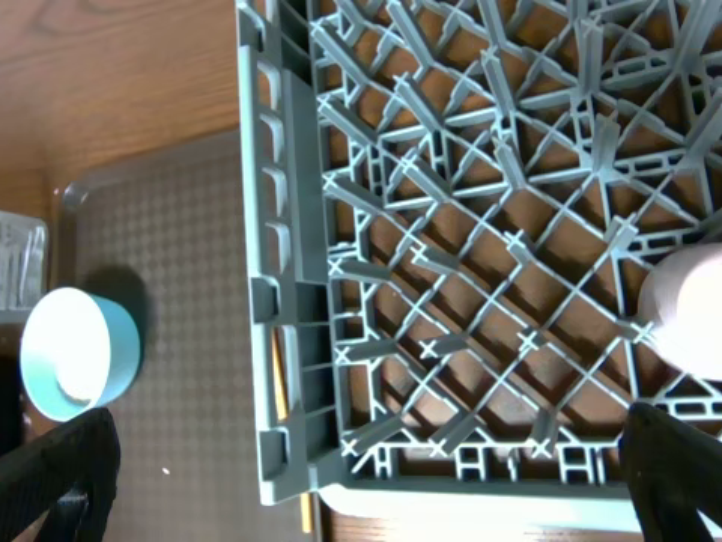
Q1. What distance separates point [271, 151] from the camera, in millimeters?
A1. It's roughly 355mm from the lens.

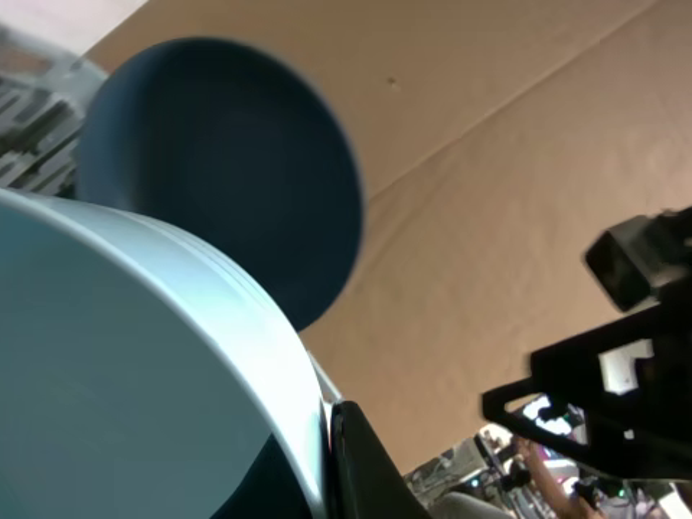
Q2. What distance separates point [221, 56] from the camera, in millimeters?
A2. It's roughly 283mm from the lens.

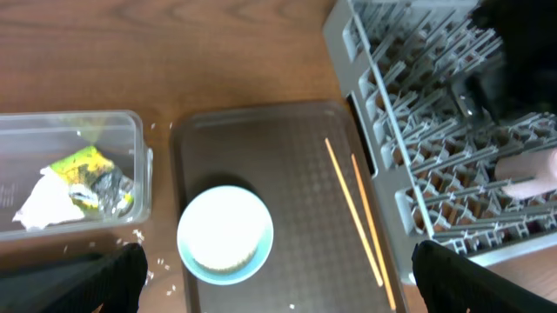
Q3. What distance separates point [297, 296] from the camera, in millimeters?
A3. It's roughly 393mm from the lens.

